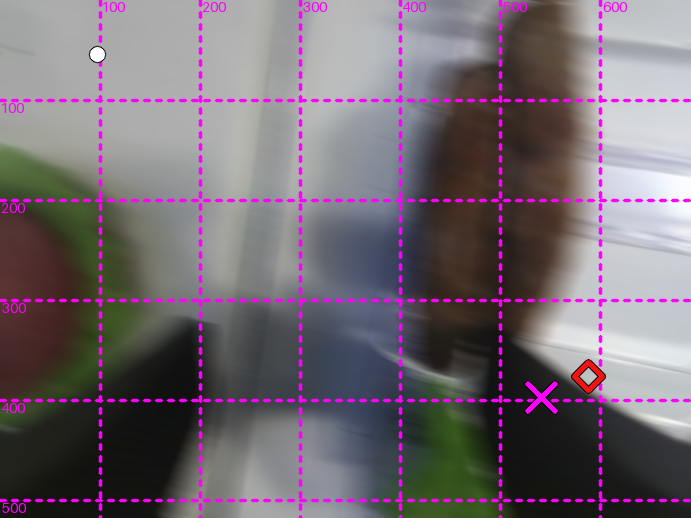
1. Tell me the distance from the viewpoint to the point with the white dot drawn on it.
~0.219 m
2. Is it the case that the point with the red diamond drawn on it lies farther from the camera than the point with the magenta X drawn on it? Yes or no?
Yes
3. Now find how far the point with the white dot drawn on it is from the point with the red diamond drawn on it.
~0.236 m
